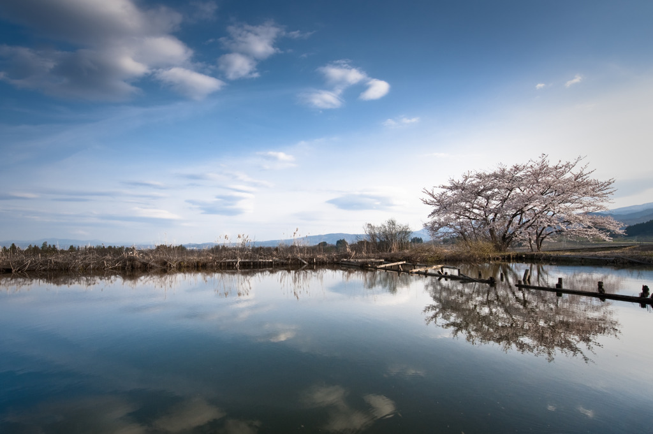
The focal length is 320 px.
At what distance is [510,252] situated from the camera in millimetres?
21781

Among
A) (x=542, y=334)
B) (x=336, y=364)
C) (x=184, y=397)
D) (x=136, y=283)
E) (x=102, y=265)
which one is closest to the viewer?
(x=184, y=397)

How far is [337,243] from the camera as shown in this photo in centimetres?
3375

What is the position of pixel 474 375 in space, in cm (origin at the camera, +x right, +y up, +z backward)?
(198, -212, -425)

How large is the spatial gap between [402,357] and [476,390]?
1275 mm

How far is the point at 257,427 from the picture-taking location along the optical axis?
3.17 meters

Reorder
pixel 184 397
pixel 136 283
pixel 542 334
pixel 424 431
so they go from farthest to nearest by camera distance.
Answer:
pixel 136 283
pixel 542 334
pixel 184 397
pixel 424 431

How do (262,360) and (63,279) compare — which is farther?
(63,279)

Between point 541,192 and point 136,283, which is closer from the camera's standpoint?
point 136,283

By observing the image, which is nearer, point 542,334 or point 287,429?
point 287,429

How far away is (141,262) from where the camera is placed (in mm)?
18641

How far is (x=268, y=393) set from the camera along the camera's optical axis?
3.86 meters

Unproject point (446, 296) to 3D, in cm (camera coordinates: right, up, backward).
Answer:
(358, -237, -952)

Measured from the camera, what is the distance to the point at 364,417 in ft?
11.0

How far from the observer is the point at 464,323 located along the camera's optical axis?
666 cm

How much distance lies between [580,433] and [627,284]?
33.1ft

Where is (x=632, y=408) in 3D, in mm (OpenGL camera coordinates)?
(3325, -2080, -3455)

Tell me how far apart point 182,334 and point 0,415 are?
3.01m

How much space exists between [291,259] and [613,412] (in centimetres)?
1957

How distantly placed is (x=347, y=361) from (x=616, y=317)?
6.21m

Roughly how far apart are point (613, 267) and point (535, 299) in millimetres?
10200

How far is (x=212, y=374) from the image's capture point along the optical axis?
4465 mm

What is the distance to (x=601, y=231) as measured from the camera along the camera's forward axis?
77.2ft
